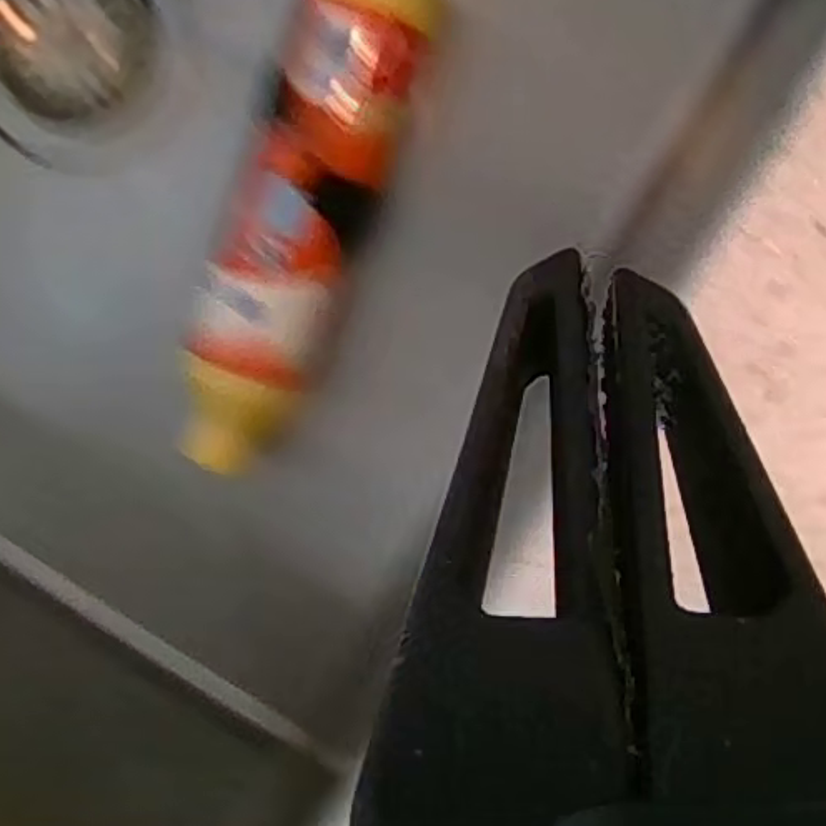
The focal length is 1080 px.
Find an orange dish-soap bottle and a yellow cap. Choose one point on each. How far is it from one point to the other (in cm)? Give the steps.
Orange dish-soap bottle: at (370, 2), depth ≈ 43.2 cm
Yellow cap: at (215, 443), depth ≈ 46.8 cm
Offset in the image plane ≈ 19.3 cm
Depth offset = 46.8 − 43.2 = 3.6 cm
Total distance = √(offset in the image plane² + depth offset²) = √(19.3² + 3.6²) = 19.6 cm
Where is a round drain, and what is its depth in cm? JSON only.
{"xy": [59, 64], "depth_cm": 49.4}
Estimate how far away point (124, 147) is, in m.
0.497
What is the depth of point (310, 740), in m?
0.514
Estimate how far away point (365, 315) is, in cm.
49.7
